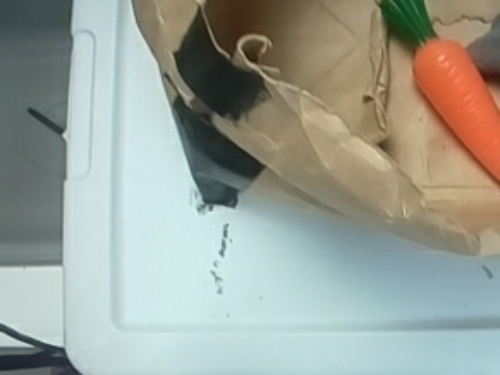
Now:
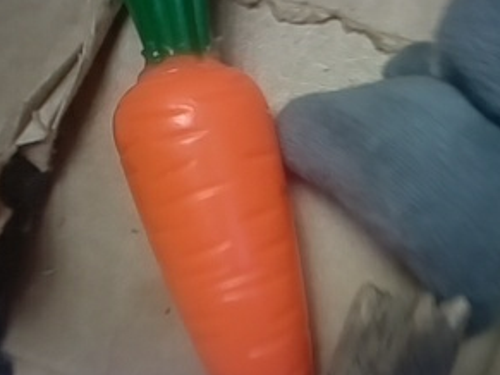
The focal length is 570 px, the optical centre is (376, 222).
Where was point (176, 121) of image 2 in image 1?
[439, 58]
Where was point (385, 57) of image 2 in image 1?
[488, 24]
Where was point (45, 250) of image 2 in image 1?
[387, 141]
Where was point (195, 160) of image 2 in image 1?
[451, 69]
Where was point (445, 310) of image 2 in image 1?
out of view
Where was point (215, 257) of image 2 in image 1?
[468, 101]
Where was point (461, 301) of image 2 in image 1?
out of view
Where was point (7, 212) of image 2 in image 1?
[380, 120]
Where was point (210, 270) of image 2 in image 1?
[467, 107]
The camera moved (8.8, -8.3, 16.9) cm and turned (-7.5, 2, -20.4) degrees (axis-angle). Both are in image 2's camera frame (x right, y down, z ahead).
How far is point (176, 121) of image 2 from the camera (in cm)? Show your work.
In image 1: (439, 58)
Lens distortion: small
Without the rotation = (439, 58) rotated by (7.5, -2, 20.4) degrees = (490, 7)
Disparity in x = 490 - 176 = 314 px
Pixels from centre = 490 - 376 = 114 px
Depth = (focal length * move right - pixels from centre * move ahead) / disparity = (570 * 8.8 - 114 * 16.9) / 314 = (5016 - 1926.6) / 314 = 3089.4 / 314 = 9.8 cm
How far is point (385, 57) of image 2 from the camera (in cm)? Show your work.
In image 1: (488, 24)
Lens distortion: small
Without the rotation = (488, 24) rotated by (7.5, -2, 20.4) degrees = (551, -9)
Disparity in x = 551 - 385 = 166 px
Pixels from centre = 551 - 376 = 175 px
Depth = (focal length * move right - pixels from centre * move ahead) / disparity = (570 * 8.8 - 175 * 16.9) / 166 = (5016 - 2957.5) / 166 = 2058.5 / 166 = 12.4 cm
